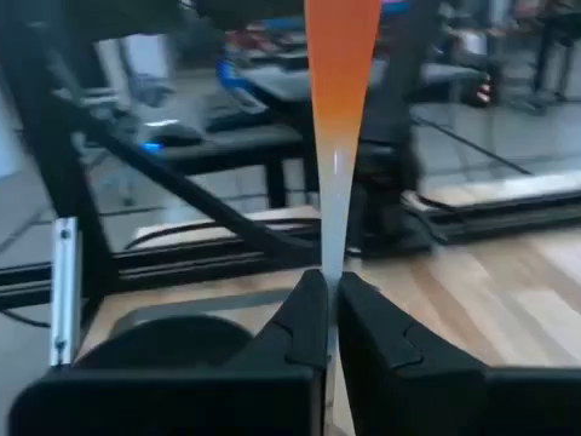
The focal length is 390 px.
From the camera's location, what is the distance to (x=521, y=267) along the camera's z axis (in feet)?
1.451

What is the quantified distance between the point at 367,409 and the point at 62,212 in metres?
0.449

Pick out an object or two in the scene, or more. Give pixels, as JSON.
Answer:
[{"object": "orange utensil", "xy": [339, 73]}]

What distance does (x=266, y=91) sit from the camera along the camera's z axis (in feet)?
2.811

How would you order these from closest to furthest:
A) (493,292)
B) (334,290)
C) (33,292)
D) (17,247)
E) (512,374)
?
(512,374), (334,290), (493,292), (33,292), (17,247)

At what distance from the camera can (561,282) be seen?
0.413 metres

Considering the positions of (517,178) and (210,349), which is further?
(517,178)

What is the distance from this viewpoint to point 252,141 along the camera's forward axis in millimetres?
769

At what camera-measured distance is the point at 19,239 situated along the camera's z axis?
213.6cm

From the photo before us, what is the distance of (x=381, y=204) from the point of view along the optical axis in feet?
1.604

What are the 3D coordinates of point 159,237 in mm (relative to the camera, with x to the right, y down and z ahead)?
(-187, 28, 562)

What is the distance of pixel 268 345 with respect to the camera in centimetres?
6.4

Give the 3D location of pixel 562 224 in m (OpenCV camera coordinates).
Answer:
(0.357, 0.009, 0.507)

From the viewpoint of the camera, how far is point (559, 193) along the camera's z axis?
1.791 feet

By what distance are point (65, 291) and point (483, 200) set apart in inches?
21.25

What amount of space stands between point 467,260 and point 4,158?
11.761ft

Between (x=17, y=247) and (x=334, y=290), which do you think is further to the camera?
(x=17, y=247)

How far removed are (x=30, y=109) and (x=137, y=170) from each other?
11.2 cm
